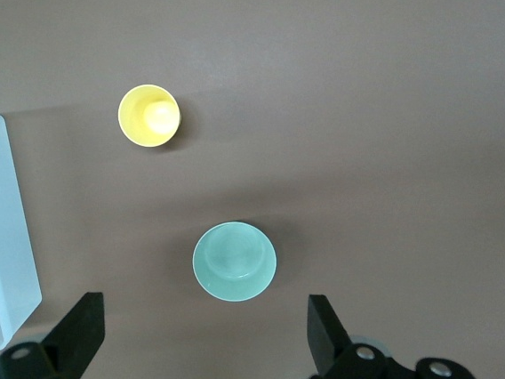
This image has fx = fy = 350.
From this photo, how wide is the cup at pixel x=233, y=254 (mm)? 124
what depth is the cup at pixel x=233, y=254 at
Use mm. 539
